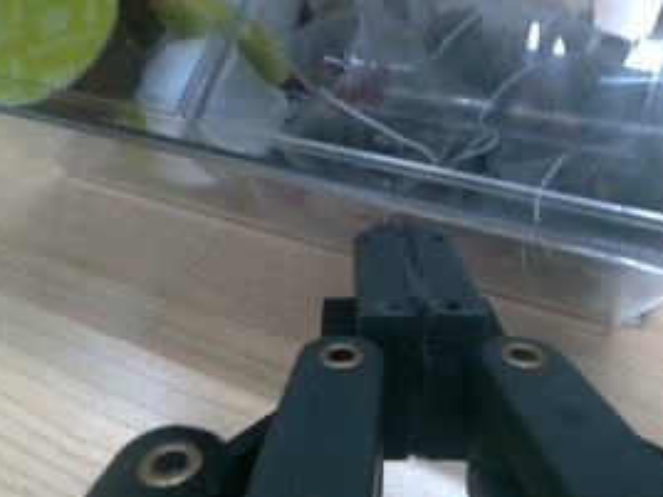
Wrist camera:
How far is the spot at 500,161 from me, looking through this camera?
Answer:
14.4 cm
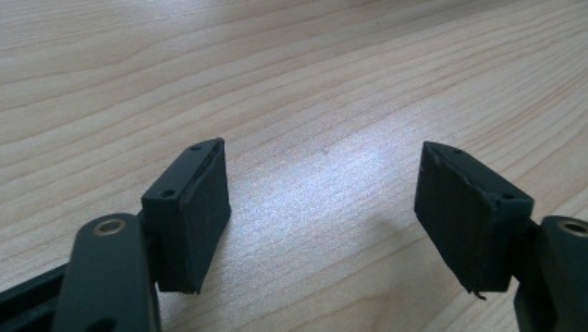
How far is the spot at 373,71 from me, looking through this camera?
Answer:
14.8 cm
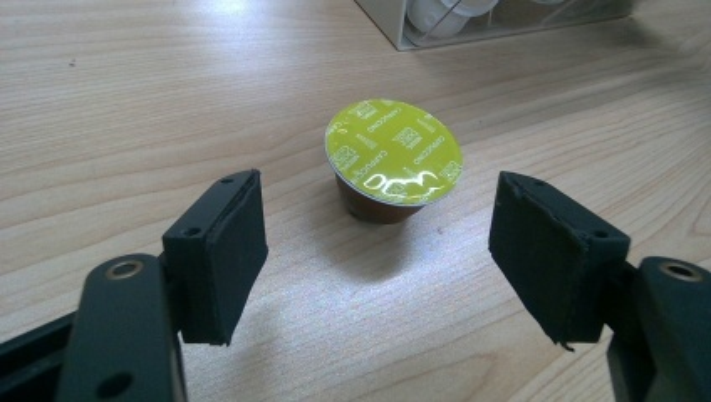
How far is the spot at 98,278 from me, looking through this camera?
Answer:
6.6 cm
